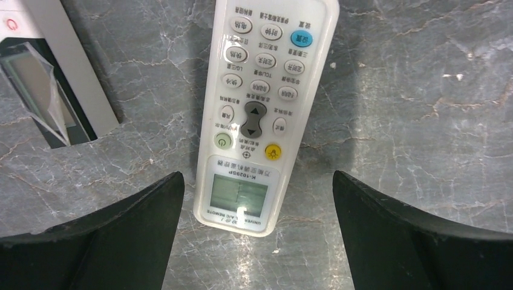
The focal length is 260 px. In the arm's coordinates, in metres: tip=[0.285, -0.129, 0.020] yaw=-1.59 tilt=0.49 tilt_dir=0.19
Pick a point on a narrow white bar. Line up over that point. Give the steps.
Narrow white bar: pixel (72, 78)
Spot straight below the gripper: (257, 178)
Gap right in the image ≈ -0.089 m
Gap up in the image ≈ 0.056 m
Image right, in the arm's axes = (cos(yaw), sin(yaw)) = (cos(-1.59), sin(-1.59)) = (-0.019, -1.000)
Image up, in the arm's axes = (-sin(yaw), cos(yaw)) = (1.000, -0.019)
Move = gap right × image right + gap up × image up = -0.089 × (-0.019, -1.000) + 0.056 × (1.000, -0.019) = (0.058, 0.088) m
Goal = tip + move = (0.285, -0.129) + (0.058, 0.088) = (0.343, -0.041) m
Distance to move = √(0.058² + 0.088²) = 0.105 m
Lined up before moving (within 0.02 m)? 0.105 ≥ 0.02, so no
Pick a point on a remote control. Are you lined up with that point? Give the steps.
Remote control: pixel (261, 109)
Spot straight below the gripper: (257, 178)
Gap right in the image ≈ 0.003 m
Gap up in the image ≈ 0.044 m
Image right, in the arm's axes = (cos(yaw), sin(yaw)) = (cos(-1.59), sin(-1.59)) = (-0.019, -1.000)
Image up, in the arm's axes = (-sin(yaw), cos(yaw)) = (1.000, -0.019)
Move = gap right × image right + gap up × image up = 0.003 × (-0.019, -1.000) + 0.044 × (1.000, -0.019) = (0.044, -0.004) m
Goal = tip + move = (0.285, -0.129) + (0.044, -0.004) = (0.329, -0.133) m
Distance to move = √(0.044² + (-0.004)²) = 0.044 m
Lined up (within 0.02 m)? 0.044 ≥ 0.02, so no
